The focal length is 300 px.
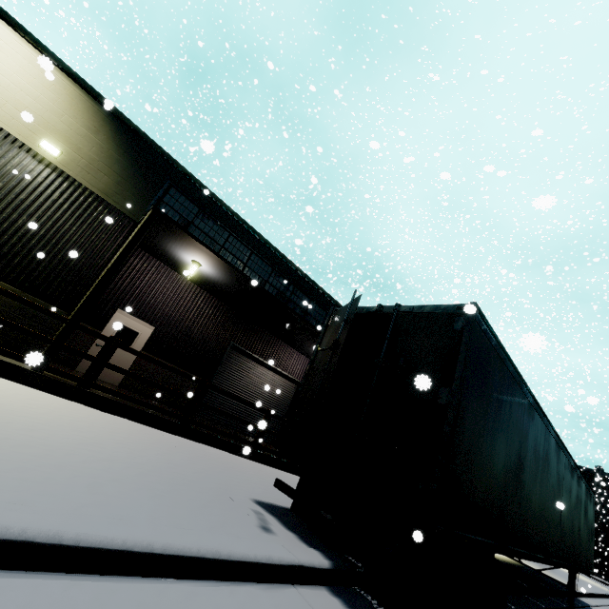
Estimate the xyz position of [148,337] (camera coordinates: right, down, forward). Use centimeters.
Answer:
(-618, 130, 1209)

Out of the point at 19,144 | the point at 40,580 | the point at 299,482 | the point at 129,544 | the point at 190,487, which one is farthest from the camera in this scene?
the point at 19,144

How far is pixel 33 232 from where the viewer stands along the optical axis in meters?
8.43

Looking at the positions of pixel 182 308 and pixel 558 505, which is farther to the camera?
pixel 182 308

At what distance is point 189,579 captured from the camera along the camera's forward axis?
2.51m

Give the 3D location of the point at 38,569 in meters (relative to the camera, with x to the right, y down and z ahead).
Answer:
(-1.68, 1.67, 1.92)

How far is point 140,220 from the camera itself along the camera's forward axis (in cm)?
960

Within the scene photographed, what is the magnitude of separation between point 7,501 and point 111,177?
400 inches

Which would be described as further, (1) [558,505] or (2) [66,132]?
(2) [66,132]

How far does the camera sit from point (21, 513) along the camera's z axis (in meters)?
2.01

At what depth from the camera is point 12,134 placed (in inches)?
324

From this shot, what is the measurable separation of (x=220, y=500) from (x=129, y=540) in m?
2.13

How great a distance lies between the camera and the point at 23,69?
843 cm

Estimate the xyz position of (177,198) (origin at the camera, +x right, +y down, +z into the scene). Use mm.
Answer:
(-4651, -3885, 11148)

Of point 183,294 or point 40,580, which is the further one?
point 183,294

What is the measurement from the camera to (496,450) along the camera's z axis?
4602mm

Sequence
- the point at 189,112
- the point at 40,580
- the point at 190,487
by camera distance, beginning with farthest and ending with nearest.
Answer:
the point at 189,112, the point at 190,487, the point at 40,580

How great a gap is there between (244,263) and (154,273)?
3569 mm

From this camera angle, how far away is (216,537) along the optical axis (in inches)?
114

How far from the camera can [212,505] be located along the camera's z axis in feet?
12.6

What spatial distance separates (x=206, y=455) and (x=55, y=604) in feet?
17.6

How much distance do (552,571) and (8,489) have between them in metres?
24.5

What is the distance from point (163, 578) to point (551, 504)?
28.3 ft
